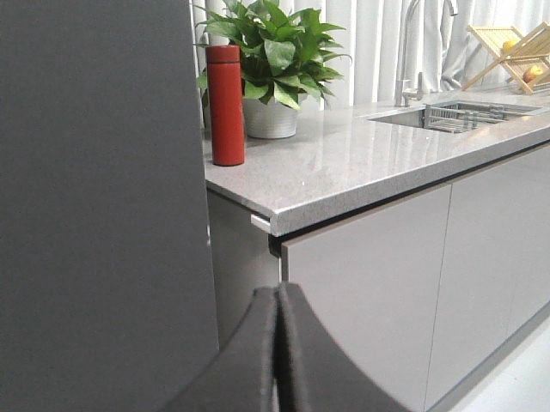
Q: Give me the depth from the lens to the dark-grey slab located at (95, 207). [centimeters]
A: 36.9 centimeters
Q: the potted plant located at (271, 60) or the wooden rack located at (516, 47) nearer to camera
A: The potted plant
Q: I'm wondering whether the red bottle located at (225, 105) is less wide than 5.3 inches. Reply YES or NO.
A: YES
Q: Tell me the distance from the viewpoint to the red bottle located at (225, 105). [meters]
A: 0.822 meters
